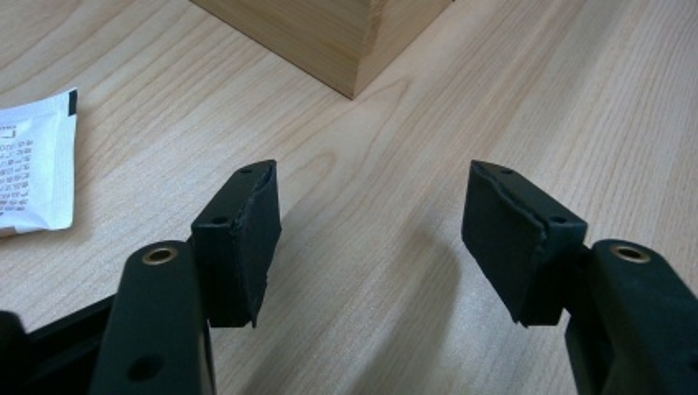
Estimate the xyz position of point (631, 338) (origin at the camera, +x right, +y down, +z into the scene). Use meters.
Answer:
(0.036, 0.018, 0.045)

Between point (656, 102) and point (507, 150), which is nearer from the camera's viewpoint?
point (507, 150)

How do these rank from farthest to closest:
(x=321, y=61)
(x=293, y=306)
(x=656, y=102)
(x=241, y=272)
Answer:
(x=656, y=102) → (x=321, y=61) → (x=293, y=306) → (x=241, y=272)

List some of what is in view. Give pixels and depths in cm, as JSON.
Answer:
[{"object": "box", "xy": [354, 50], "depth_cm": 11.5}]

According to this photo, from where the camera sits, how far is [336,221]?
111mm

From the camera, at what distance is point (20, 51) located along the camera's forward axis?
125mm

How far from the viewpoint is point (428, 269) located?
107mm

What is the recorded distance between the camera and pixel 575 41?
17.0 cm

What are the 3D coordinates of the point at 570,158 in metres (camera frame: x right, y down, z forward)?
(0.084, -0.015, 0.135)

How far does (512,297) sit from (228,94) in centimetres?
11.0

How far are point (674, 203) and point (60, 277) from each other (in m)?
0.200

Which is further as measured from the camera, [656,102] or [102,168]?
[656,102]

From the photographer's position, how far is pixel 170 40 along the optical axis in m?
0.136

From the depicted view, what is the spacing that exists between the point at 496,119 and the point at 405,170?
4.7cm

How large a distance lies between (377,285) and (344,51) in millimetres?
76

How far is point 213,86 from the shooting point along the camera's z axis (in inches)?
5.06

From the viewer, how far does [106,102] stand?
0.120 m

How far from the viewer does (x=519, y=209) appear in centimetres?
6.6
